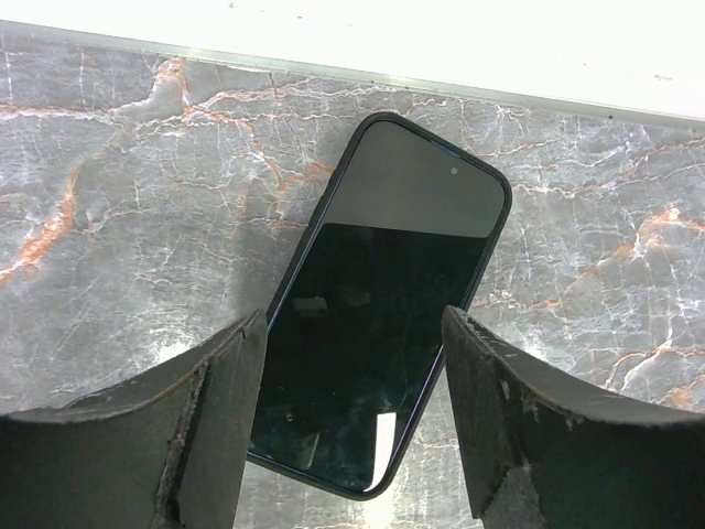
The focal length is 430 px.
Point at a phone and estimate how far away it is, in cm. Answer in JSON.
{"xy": [394, 247], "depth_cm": 17.9}
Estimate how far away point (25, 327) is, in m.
0.16
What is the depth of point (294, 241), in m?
0.18
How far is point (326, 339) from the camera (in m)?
0.17
